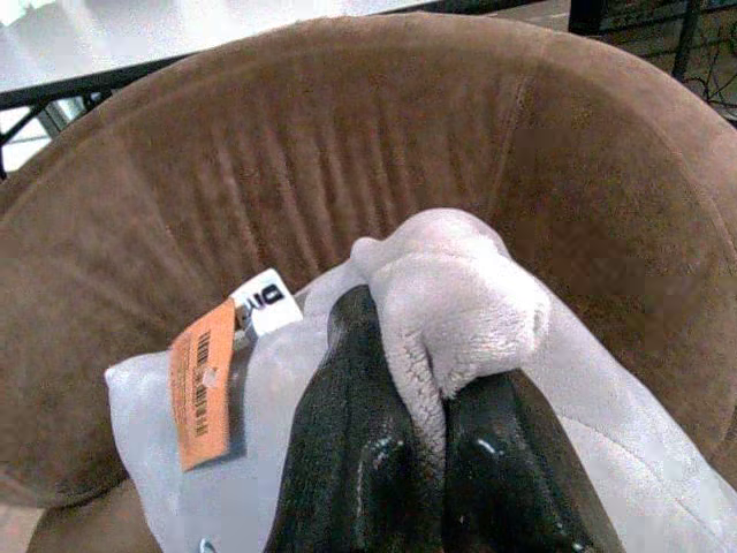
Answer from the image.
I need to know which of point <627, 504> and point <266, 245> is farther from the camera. Looks like point <266, 245>.
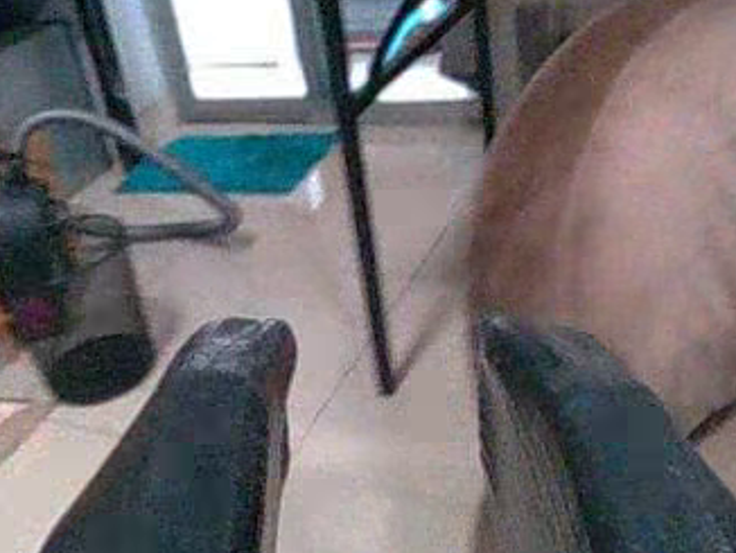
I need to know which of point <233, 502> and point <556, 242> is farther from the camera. Looks like point <556, 242>.
